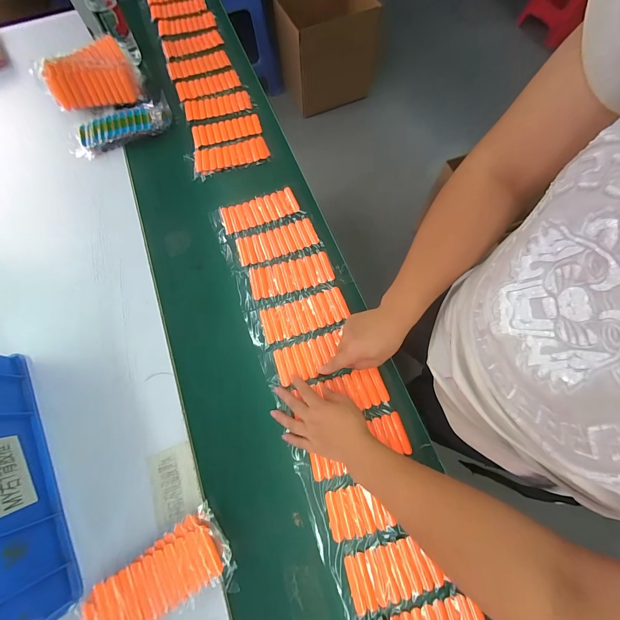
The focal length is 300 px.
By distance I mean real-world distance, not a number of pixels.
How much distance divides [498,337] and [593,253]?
0.096 meters

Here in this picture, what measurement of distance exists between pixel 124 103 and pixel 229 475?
0.853 meters

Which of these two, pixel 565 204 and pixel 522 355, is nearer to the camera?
pixel 565 204

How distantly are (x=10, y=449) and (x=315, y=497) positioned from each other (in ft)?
1.451

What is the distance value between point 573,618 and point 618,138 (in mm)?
293

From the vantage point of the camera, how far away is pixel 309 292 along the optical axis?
54.9cm

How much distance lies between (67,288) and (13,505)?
0.368 m

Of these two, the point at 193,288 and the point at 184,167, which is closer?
the point at 193,288

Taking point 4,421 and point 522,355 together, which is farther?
point 4,421

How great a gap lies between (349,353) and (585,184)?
29.3cm

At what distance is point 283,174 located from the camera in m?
0.645

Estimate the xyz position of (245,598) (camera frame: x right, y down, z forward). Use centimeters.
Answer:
(-8.6, 38.2, 39.6)

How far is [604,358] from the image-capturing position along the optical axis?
18.1 centimetres

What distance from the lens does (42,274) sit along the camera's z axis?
1.946 ft

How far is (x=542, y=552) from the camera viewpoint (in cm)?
22.6

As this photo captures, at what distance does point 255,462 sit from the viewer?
0.483 m

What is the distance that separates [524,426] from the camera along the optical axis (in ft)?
0.777

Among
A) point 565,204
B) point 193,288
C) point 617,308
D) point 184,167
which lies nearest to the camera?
point 617,308

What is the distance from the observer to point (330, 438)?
388 millimetres

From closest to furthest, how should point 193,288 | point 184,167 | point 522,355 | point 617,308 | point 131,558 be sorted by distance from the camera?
point 617,308 < point 522,355 < point 131,558 < point 193,288 < point 184,167

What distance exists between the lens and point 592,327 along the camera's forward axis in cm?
19.0

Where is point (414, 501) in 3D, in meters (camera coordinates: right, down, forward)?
(0.098, 0.178, 0.278)

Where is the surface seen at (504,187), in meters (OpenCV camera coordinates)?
(0.186, -0.117, 0.286)
